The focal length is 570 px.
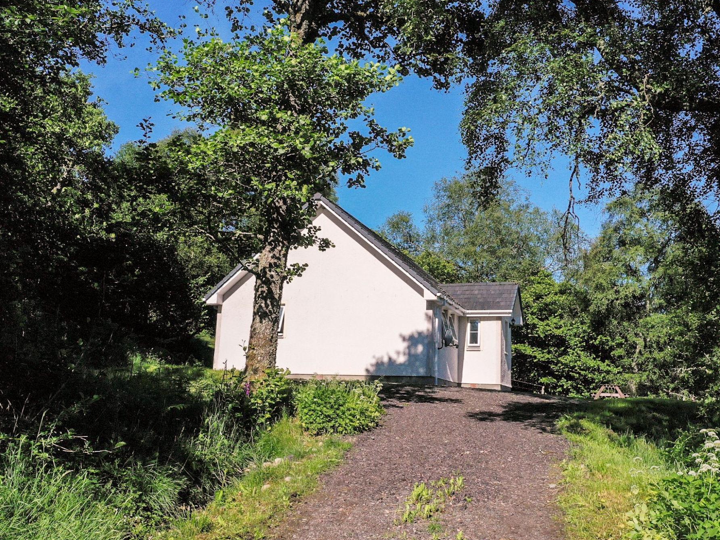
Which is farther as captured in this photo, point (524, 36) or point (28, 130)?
point (524, 36)

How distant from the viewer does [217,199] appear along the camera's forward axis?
11.4 meters

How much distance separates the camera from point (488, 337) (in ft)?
76.0

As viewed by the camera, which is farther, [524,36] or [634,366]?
[634,366]

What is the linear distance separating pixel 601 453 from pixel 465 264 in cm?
3326

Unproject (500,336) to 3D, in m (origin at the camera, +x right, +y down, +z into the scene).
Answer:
(5.73, 2.72, 23.08)

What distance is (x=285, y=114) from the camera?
32.4 ft

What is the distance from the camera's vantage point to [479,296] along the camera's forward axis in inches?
928

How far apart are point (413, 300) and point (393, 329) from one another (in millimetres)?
1209

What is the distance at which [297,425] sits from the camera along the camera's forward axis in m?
9.76

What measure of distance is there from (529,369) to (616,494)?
80.9 feet

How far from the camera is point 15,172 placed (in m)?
6.89

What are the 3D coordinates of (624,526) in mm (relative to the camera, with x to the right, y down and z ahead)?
(2607, 2523, 5552)

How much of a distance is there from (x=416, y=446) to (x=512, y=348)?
2179 centimetres

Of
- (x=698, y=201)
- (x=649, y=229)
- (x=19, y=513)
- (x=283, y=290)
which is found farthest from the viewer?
(x=649, y=229)

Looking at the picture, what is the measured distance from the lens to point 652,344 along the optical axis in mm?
29737

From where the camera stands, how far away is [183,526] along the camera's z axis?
19.3 feet

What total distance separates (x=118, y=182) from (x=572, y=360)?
25437 mm

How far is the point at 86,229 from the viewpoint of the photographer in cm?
1280

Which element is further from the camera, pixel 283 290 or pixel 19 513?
pixel 283 290

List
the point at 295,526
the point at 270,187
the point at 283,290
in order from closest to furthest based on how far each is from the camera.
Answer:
the point at 295,526 → the point at 270,187 → the point at 283,290

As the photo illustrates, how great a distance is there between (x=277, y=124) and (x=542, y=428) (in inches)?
308

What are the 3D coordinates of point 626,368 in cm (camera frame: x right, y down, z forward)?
(1435, 530, 3036)
